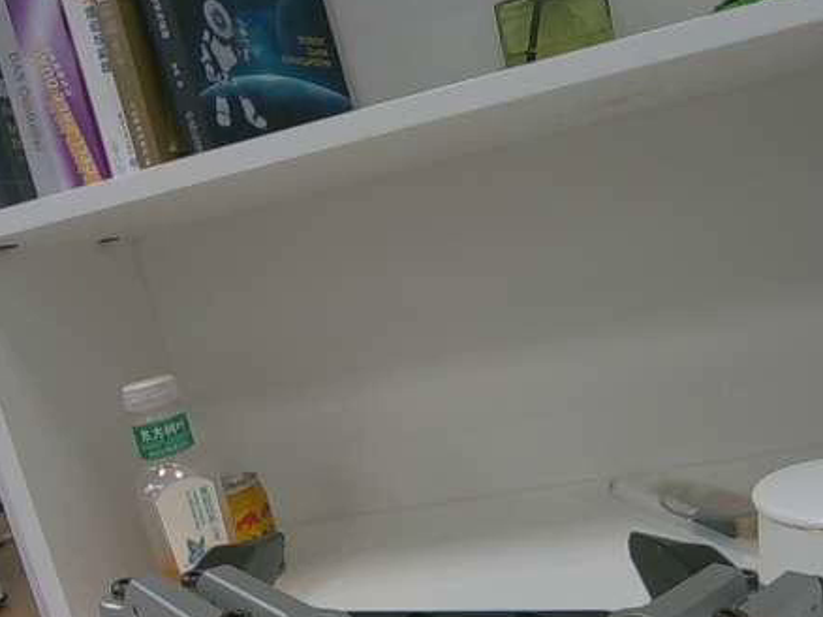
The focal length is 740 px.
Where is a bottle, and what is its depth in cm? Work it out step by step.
Location: (185, 522)
Edges: (137, 484), (204, 467)
Span in pixels = √((204 - 137)² + (484 - 467)²) = 69 px
True span ≈ 4.9 cm
Depth = focal length × true span / span in pixels = 740 × 4.9 / 69 = 52.6 cm
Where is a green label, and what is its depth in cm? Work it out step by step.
Location: (160, 441)
Edges: (138, 446), (190, 429)
Span in pixels = √((190 - 138)² + (446 - 429)²) = 55 px
True span ≈ 3.8 cm
Depth = focal length × true span / span in pixels = 740 × 3.8 / 55 = 51.1 cm
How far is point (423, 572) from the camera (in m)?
0.591
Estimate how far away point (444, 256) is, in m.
0.678
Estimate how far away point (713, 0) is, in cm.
59.5
